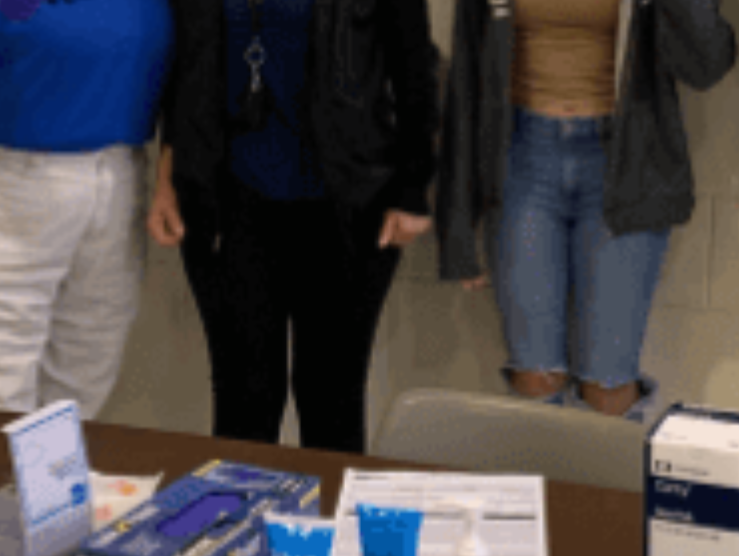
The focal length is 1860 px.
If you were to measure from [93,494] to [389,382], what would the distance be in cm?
192

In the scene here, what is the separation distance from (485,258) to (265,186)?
0.54 metres

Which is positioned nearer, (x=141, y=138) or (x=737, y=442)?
(x=737, y=442)

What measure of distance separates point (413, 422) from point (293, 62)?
1110 millimetres

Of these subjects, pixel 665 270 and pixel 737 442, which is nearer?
pixel 737 442

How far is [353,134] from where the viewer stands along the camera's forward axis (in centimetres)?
342

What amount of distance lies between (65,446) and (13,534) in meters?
0.12

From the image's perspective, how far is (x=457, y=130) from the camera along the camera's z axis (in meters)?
3.58

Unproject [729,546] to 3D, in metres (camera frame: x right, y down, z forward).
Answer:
(0.30, 0.22, 1.56)

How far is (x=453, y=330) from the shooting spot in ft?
12.9

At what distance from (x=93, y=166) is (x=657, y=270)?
3.57 feet

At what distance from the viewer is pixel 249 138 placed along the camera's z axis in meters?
3.45

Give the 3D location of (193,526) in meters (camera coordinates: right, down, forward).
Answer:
(-0.17, 0.24, 1.87)

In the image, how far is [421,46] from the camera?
11.5 ft

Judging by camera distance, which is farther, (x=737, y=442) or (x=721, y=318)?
(x=721, y=318)

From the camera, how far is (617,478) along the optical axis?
2.39 meters

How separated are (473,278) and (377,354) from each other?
390mm

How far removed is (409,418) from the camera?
8.21 feet

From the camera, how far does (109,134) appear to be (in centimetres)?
344

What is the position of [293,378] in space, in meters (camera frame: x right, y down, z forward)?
(-0.15, 0.19, 3.66)

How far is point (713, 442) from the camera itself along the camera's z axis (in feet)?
5.17
